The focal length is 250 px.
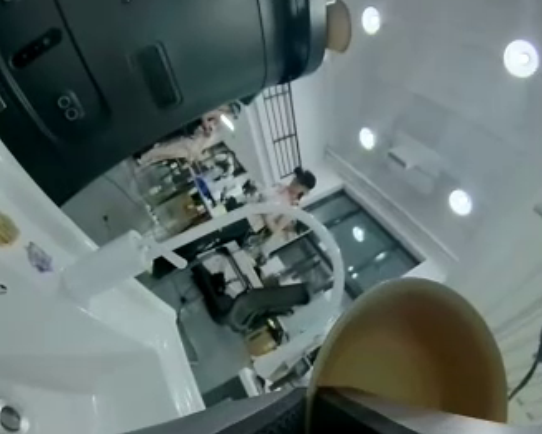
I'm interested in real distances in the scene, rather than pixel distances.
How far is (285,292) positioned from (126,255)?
127.8 cm

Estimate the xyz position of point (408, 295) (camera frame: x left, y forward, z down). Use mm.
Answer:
(-73, 117, 40)

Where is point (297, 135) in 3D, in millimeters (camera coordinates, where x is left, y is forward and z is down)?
(-630, 6319, -2065)

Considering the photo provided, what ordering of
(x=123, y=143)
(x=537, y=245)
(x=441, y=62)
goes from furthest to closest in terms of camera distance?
(x=441, y=62) → (x=537, y=245) → (x=123, y=143)

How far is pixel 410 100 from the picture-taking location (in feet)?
13.367

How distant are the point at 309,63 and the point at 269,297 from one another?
1250 mm

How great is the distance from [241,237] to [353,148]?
5098 mm

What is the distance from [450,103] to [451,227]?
2298mm

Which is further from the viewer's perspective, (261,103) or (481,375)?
(261,103)

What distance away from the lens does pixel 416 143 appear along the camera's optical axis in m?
4.332

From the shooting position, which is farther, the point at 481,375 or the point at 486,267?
the point at 486,267

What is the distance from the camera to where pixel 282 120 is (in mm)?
5938

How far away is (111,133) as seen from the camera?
454 millimetres

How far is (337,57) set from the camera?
5.244 meters

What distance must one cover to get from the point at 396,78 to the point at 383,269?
3836mm

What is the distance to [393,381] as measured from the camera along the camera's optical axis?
4.52 inches

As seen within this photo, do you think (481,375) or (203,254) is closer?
(481,375)

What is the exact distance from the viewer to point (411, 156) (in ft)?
14.996

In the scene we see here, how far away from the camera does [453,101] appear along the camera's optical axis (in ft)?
10.841

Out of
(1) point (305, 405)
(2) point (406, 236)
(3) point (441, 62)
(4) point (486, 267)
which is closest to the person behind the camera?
(1) point (305, 405)

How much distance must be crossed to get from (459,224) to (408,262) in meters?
1.456

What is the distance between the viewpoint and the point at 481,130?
9.910 feet

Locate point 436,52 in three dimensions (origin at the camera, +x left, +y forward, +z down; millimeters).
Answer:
(-2437, 3220, -2712)
